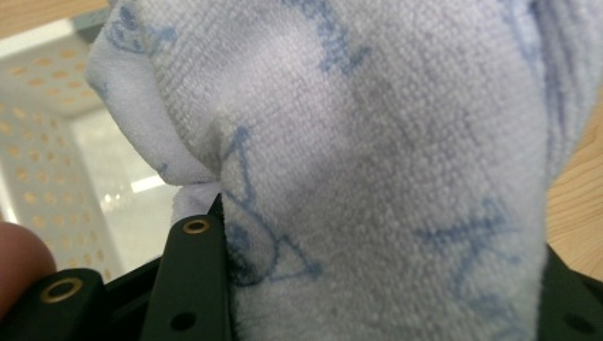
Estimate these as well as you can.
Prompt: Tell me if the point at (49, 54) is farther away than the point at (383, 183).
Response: yes

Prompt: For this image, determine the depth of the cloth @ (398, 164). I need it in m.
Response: 0.060 m

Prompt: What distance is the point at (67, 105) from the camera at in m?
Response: 0.236 m

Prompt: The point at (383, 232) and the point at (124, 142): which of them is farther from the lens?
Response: the point at (124, 142)

